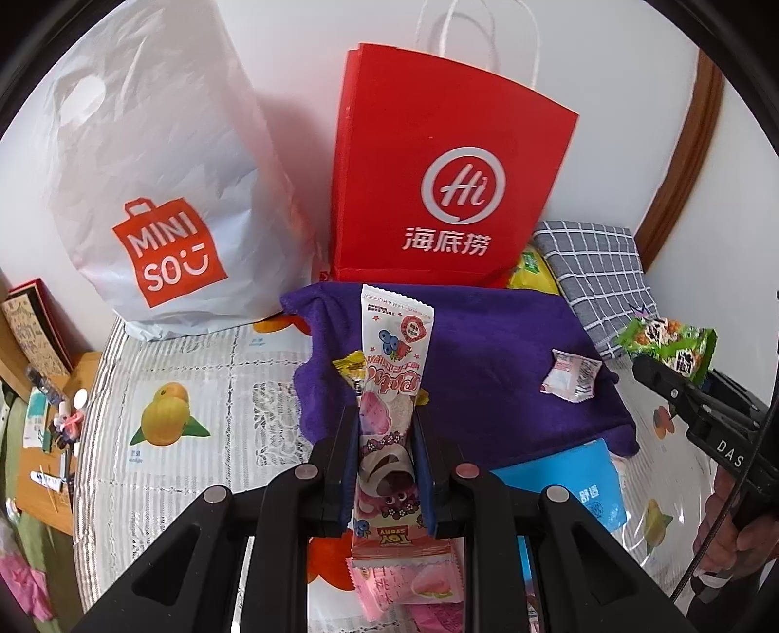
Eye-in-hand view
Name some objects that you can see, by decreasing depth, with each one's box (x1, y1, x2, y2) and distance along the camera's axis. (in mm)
1. gray checkered cloth: [533, 221, 657, 359], 408 mm
2. yellow snack package: [507, 244, 560, 295], 374 mm
3. purple cloth: [281, 282, 639, 469], 317 mm
4. pink candy wrapper: [540, 350, 603, 403], 286 mm
5. yellow snack package: [332, 350, 429, 406], 242 mm
6. red paper bag: [331, 44, 577, 287], 230 mm
7. red paper bag: [113, 198, 227, 308], 197 mm
8. blue package: [493, 439, 627, 580], 180 mm

